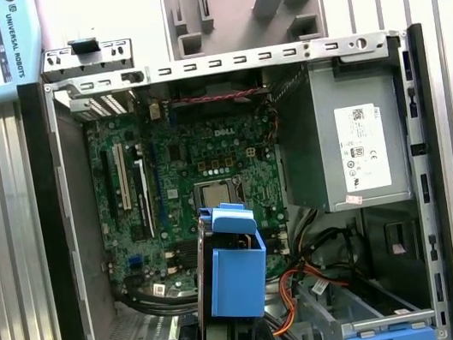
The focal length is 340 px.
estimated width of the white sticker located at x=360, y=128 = 1.6 inches
